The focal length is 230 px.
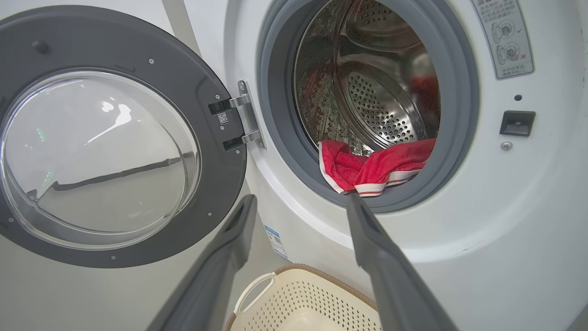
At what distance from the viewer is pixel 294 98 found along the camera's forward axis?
45.7 centimetres

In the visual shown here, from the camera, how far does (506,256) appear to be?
0.225 m

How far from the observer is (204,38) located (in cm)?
40.4

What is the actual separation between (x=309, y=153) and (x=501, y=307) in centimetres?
36.2

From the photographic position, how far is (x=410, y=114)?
0.553 metres

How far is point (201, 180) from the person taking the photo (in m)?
0.439

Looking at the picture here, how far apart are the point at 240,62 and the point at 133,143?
0.227 m

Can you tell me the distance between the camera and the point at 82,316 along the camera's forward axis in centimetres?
55.4

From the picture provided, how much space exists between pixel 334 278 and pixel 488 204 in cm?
30.4

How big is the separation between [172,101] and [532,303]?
0.550 metres

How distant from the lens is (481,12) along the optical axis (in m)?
0.171

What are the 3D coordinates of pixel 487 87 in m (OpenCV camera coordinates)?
(0.170, -0.069, 0.191)

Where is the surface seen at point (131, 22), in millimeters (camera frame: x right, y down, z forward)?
(-242, -213, 323)

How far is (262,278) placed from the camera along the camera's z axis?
1.521ft

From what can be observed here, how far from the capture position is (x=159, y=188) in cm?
40.7

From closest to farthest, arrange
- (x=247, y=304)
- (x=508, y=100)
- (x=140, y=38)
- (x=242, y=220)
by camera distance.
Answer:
1. (x=242, y=220)
2. (x=508, y=100)
3. (x=140, y=38)
4. (x=247, y=304)

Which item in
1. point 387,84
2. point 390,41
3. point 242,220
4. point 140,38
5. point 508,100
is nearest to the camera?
point 242,220

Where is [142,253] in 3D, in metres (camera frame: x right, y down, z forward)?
(-0.298, 0.173, 0.435)

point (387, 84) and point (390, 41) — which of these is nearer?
point (390, 41)

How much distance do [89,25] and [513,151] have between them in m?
0.538

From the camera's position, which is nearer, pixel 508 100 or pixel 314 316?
pixel 508 100

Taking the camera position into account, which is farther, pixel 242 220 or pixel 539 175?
pixel 539 175

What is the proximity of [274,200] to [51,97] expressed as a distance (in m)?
0.416
